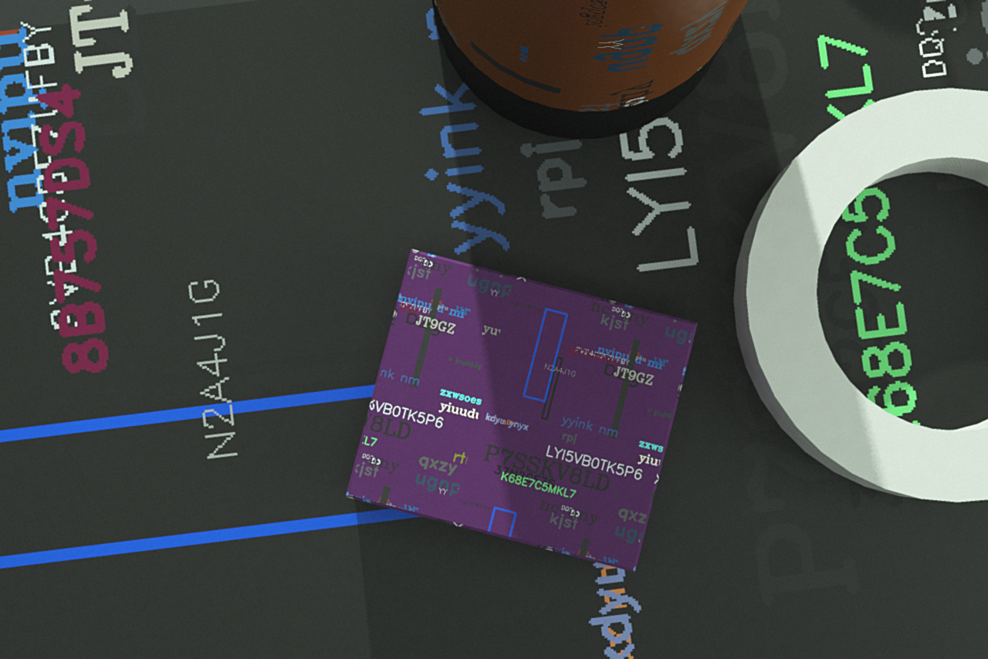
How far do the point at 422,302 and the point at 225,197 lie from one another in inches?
2.90

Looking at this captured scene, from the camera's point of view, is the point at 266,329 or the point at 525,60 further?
the point at 266,329

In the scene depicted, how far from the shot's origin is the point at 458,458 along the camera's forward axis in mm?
439

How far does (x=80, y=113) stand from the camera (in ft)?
1.557

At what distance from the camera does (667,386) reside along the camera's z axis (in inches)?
17.33

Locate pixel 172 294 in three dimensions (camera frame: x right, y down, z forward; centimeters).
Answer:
(-9.4, -1.0, 47.1)

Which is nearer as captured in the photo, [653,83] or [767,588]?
[653,83]

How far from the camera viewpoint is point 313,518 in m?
0.466

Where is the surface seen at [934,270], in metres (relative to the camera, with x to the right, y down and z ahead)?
(0.128, -0.017, 0.471)

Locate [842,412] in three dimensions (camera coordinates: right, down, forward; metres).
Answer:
(0.096, 0.023, 0.444)

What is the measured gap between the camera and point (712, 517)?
0.466 meters

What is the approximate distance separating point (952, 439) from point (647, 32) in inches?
6.28

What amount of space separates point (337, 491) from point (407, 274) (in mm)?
70

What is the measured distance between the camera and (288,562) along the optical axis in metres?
0.465

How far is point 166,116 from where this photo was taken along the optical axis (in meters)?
0.474

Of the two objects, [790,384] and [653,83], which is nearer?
[653,83]

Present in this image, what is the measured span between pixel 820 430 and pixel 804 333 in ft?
0.089

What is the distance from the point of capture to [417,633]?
0.464 meters

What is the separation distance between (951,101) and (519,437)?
0.152m

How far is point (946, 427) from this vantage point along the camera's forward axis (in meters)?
0.467

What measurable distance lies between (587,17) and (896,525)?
0.656 feet
